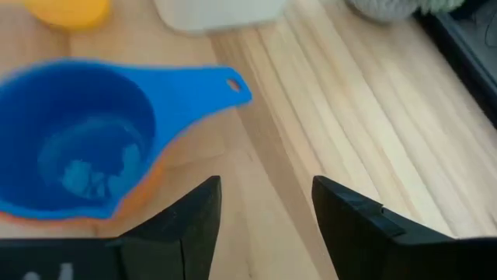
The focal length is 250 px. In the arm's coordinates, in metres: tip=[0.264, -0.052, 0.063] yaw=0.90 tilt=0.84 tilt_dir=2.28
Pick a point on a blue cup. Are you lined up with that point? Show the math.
Blue cup: pixel (94, 115)
Spot straight below the gripper: (238, 217)
Error right in the picture ≈ -0.103 m
Error up in the picture ≈ 0.057 m
Picture right, in the arm's axes = (cos(yaw), sin(yaw)) = (cos(0.90), sin(0.90)) = (0.622, 0.783)
Picture up, in the arm's axes = (-sin(yaw), cos(yaw)) = (-0.783, 0.622)
Move = error right × picture right + error up × picture up = -0.103 × (0.622, 0.783) + 0.057 × (-0.783, 0.622) = (-0.109, -0.045) m
Target = tip + move = (0.264, -0.052) + (-0.109, -0.045) = (0.155, -0.097) m
Distance to move = √((-0.109)² + (-0.045)²) = 0.118 m
Lined up (within 0.02 m)? 0.118 ≥ 0.02, so no
